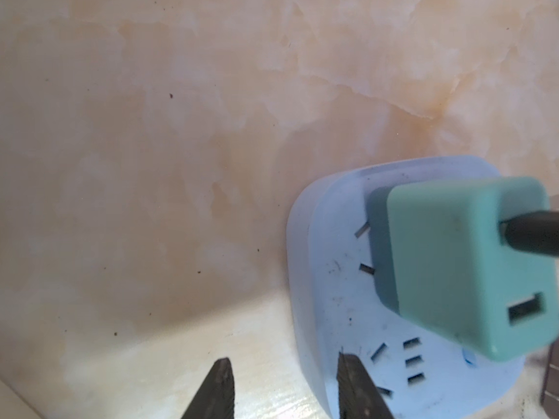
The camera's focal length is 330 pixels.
From the camera's viewpoint, the closer of pixel <368, 71> and pixel <118, 71> is pixel <118, 71>.
The distance from the camera to pixel <133, 104> is one hundred twenty-five millimetres.
The distance of pixel <310, 8> from pixel <118, 71> is about eighty-seven millimetres.
